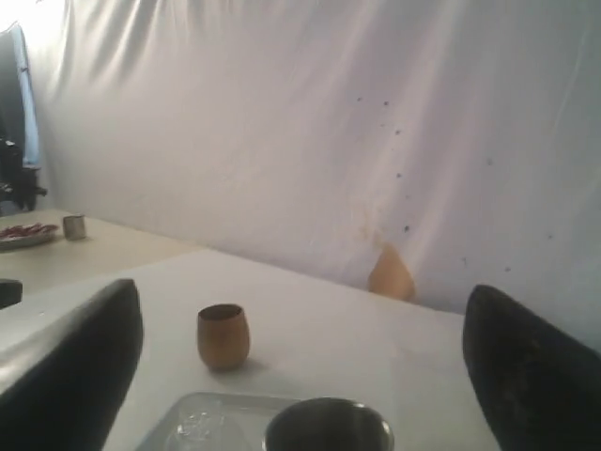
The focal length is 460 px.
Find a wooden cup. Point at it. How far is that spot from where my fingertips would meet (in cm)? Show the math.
Where the fingertips would meet: pixel (305, 334), depth ≈ 12.0 cm
Wooden cup: pixel (222, 337), depth ≈ 66.3 cm
Ahead = object depth - fingertip depth = 66.3 - 12.0 = 54.3 cm
Right of the fingertips ≈ -11.2 cm
Down from the fingertips ≈ 15.6 cm
Total distance = √(ahead² + right² + down²) = √(54.3² + (-11.2)² + 15.6²) = 57.6 cm
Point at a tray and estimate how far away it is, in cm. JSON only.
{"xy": [249, 413], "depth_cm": 56.8}
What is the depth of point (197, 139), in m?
1.316
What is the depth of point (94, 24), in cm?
160.6
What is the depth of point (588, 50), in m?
0.670
